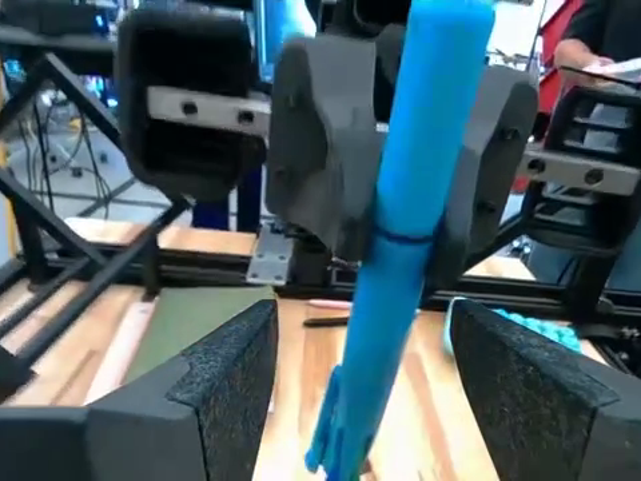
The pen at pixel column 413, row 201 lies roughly 0.04 m from the fingertips.
